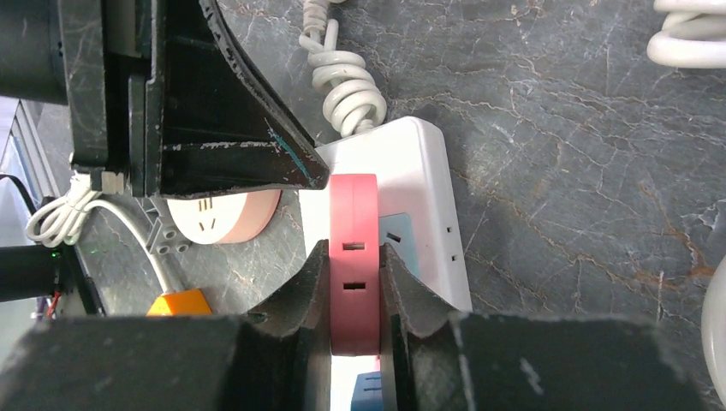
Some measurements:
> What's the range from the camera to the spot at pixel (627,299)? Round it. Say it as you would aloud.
fifteen centimetres
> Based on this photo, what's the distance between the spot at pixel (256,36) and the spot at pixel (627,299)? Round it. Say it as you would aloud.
twenty-eight centimetres
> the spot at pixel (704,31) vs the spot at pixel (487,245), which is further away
the spot at pixel (487,245)
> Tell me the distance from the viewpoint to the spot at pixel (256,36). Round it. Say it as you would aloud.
twenty-seven centimetres
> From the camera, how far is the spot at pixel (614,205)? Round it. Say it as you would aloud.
fifteen centimetres
